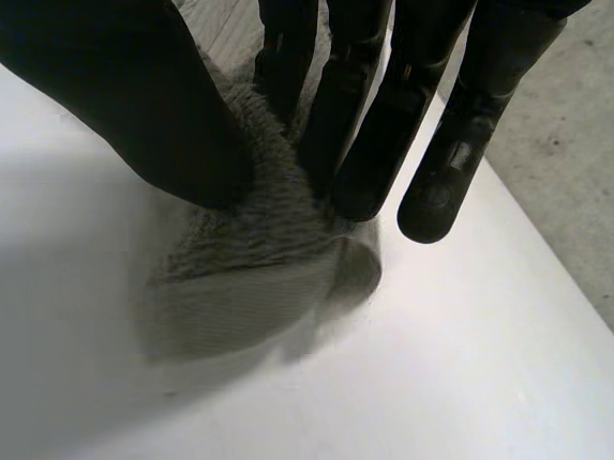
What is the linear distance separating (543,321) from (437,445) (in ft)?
0.71

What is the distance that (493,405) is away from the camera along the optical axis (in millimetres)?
203

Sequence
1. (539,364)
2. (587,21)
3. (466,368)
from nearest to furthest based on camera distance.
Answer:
(466,368), (539,364), (587,21)

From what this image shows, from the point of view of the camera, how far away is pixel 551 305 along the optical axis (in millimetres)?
377

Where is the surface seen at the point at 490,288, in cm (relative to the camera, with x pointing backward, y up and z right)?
(-28.6, -3.9, 12.3)

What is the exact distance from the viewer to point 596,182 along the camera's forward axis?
1.671 ft

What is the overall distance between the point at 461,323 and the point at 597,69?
17.58 inches

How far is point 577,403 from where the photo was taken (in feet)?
0.92

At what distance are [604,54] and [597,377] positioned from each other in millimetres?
373

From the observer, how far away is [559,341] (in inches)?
13.11

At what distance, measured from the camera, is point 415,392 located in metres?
0.17

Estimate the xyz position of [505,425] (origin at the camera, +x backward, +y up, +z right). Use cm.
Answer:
(-20.0, -9.3, 9.4)

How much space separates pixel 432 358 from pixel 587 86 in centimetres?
48.1

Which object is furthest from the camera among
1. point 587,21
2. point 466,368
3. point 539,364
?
point 587,21

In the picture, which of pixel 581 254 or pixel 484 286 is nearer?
pixel 484 286

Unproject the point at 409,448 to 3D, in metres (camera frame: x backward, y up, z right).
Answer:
(-0.153, -0.079, 0.037)

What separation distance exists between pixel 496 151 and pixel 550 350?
341 mm

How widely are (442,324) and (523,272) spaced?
8.14 inches

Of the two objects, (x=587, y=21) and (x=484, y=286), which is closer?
(x=484, y=286)

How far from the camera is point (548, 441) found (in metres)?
0.22

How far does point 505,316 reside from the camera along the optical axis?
10.95 inches

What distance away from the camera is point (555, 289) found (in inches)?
16.85
